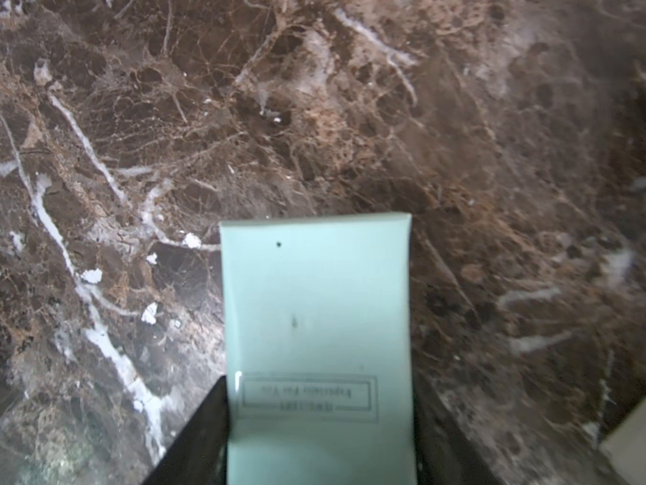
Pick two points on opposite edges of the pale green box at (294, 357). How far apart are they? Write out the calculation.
True size ≈ 4.5 cm
Edge pixels: (226, 359), (410, 354)
Apparent size = sqrt((410 - 226)^2 + (359 - 354)^2) = 184 px
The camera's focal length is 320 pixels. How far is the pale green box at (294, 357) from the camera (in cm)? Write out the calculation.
Distance = focal length * true size / apparent size = 320 * 4.5 / 184 = 7.8 cm
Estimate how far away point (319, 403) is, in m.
0.08
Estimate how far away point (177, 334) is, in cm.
15.6
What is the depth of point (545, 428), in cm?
12.4
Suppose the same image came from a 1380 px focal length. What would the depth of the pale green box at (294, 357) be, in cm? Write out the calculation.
Distance = focal length * true size / apparent size = 1380 * 4.5 / 184 = 33.8 cm
